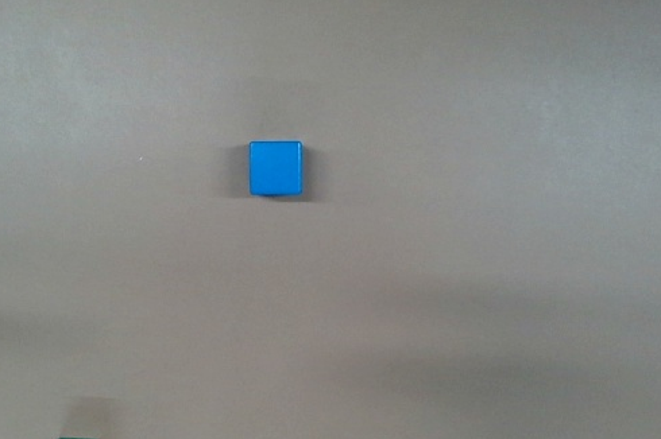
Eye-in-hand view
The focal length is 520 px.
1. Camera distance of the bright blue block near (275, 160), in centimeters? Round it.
I'd say 49 cm.
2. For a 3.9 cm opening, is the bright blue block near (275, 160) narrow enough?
no
